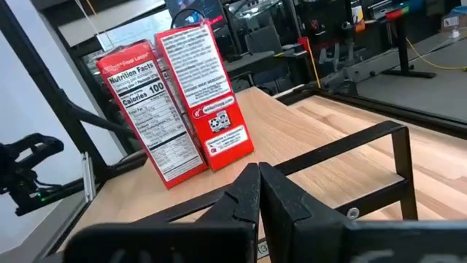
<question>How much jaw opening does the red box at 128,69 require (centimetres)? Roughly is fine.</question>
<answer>4 centimetres.</answer>
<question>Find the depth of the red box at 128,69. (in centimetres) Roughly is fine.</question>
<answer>18 centimetres.</answer>
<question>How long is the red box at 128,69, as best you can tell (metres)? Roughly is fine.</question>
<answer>0.12 metres.</answer>
